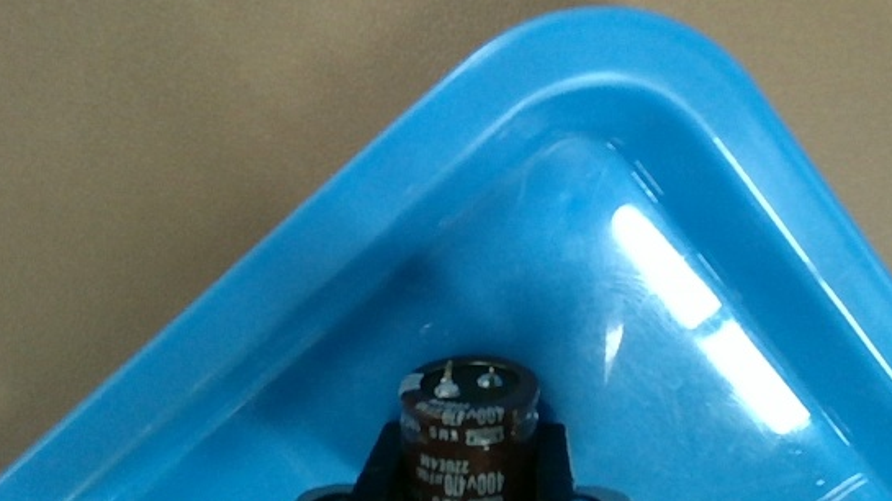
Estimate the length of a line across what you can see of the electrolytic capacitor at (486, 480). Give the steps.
True span: about 2.7 cm
Opposite edges: (408, 480), (536, 480)
Apparent span = 536 - 408 = 128 px
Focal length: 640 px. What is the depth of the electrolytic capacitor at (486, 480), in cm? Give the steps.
Depth = focal length * true span / apparent span = 640 * 2.7 / 128 = 13.5 cm
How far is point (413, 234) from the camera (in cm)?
13.2
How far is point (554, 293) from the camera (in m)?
0.150
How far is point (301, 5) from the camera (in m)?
0.136
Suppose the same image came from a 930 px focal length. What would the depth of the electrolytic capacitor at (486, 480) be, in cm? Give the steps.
Depth = focal length * true span / apparent span = 930 * 2.7 / 128 = 19.6 cm
